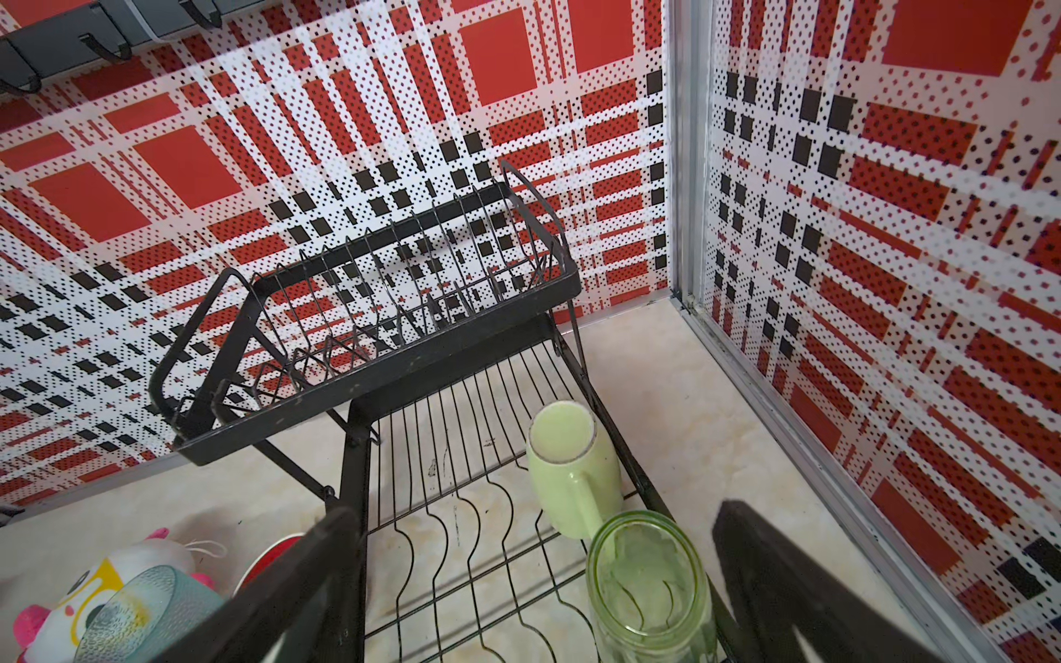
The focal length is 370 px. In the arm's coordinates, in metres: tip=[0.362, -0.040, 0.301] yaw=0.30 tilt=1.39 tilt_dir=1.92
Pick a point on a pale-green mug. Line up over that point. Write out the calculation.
Pale-green mug: at (572, 461)
Where the gripper would land: below the image
Offset right in the image ≈ -0.011 m
Offset up in the image ≈ 0.124 m
Image right, in the arm's axes = (cos(yaw), sin(yaw)) = (cos(0.30), sin(0.30)) = (0.955, 0.296)
Image up, in the arm's axes = (-sin(yaw), cos(yaw)) = (-0.296, 0.955)
Move = offset right * image right + offset up * image up = -0.011 * (0.955, 0.296) + 0.124 * (-0.296, 0.955) = (-0.047, 0.115) m
Goal = tip + move = (0.362, -0.040) + (-0.047, 0.115) = (0.315, 0.075) m
Length of the move = sqrt((-0.047)^2 + 0.115^2) = 0.124 m
Already lined up (within 0.02 m)? 0.124 >= 0.02, so no
